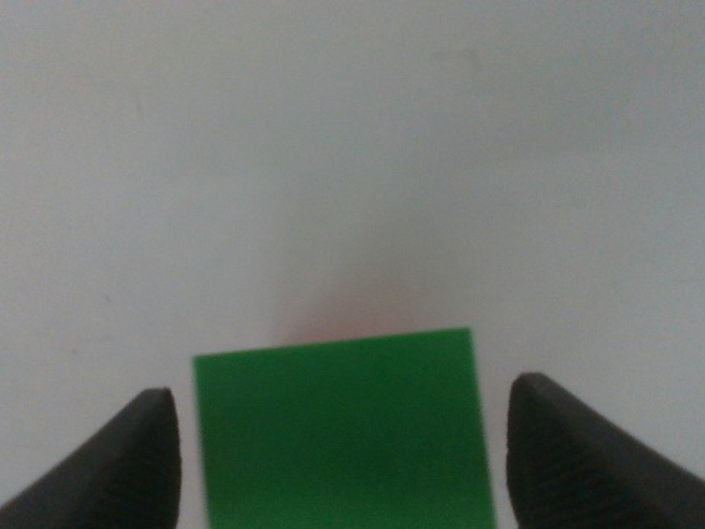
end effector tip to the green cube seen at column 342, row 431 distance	6 mm
